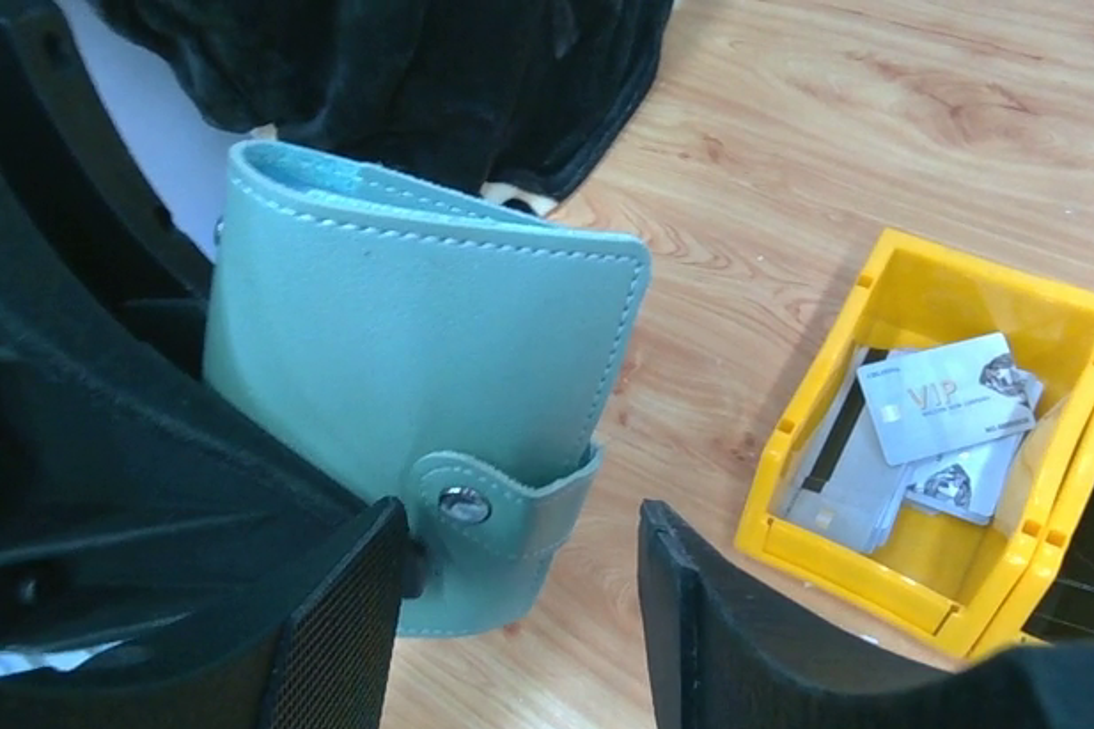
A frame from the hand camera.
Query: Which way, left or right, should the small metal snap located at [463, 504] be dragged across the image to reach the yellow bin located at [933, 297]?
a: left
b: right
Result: b
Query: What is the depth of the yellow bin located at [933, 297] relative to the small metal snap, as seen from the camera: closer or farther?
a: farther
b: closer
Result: a
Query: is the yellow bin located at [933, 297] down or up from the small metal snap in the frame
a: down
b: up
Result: b
